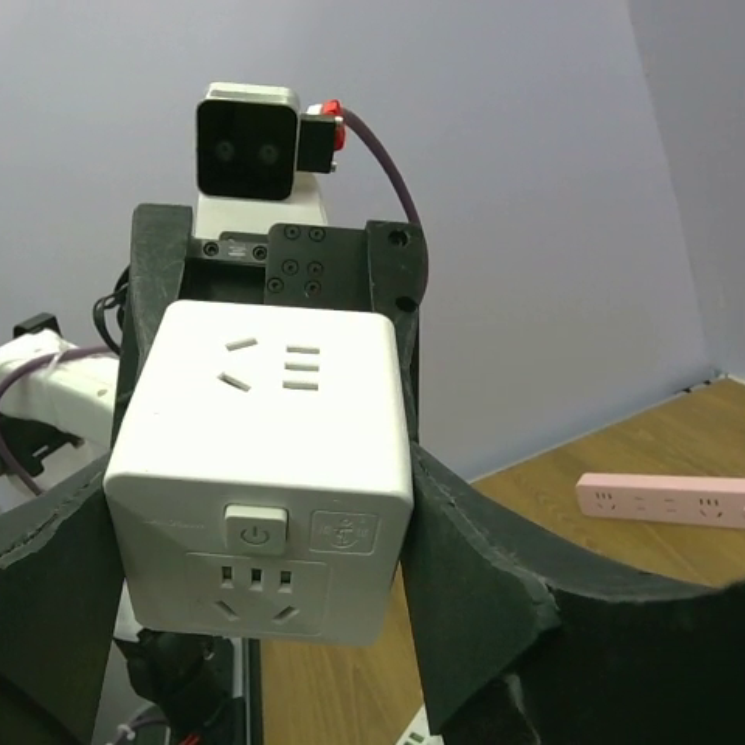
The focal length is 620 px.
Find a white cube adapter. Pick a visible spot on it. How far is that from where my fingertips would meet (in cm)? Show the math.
Where the fingertips would meet: pixel (265, 456), depth ≈ 14.9 cm
White cube adapter: pixel (258, 480), depth ≈ 11.1 cm
Forward = object depth - fingertip depth = 11.1 - 14.9 = -3.8 cm
Right of the fingertips ≈ 0.0 cm
Down from the fingertips ≈ 0.0 cm
Distance = sqrt(forward^2 + right^2 + down^2) = sqrt((-3.8)^2 + 0.0^2 + 0.0^2) = 3.8 cm
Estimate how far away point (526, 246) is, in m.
0.826
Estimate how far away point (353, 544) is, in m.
0.120
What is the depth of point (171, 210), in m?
0.236
